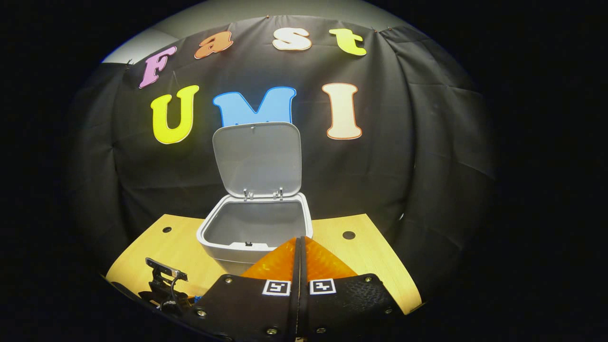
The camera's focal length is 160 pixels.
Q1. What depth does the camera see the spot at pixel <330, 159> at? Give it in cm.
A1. 66.0 cm

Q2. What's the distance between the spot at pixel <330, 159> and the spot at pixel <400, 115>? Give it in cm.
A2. 47.6 cm

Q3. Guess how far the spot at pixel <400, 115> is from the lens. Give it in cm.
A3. 60.8 cm

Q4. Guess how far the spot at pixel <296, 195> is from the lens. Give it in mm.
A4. 374 mm

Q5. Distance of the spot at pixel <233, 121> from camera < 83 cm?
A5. Yes

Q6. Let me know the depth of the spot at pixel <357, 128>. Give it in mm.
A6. 626 mm

